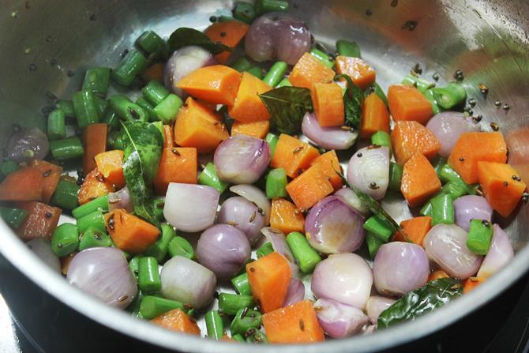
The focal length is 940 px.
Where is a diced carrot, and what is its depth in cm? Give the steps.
Pixel: (212, 84)
Endpoints: (177, 83), (238, 84)
Span in the image = √((238 − 177)² + (84 − 83)²) = 61 px
Physical span ≈ 2.6 cm
Distance = focal length × physical span ÷ span in the image = 940 × 2.6 ÷ 61 = 40.1 cm
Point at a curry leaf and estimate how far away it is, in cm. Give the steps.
Pixel: (141, 165)
Endpoints: (140, 122), (145, 219)
Span in the image = √((145 − 140)² + (219 − 122)²) = 97 px
Physical span ≈ 3.8 cm
Distance = focal length × physical span ÷ span in the image = 940 × 3.8 ÷ 97 = 36.8 cm
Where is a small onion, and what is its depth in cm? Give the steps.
Pixel: (103, 276)
Endpoints: (73, 257), (135, 294)
Span in the image = √((135 − 73)² + (294 − 257)²) = 72 px
Physical span ≈ 2.6 cm
Distance = focal length × physical span ÷ span in the image = 940 × 2.6 ÷ 72 = 33.9 cm
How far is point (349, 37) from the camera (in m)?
0.433
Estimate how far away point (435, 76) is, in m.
0.421
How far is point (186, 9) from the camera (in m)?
0.433
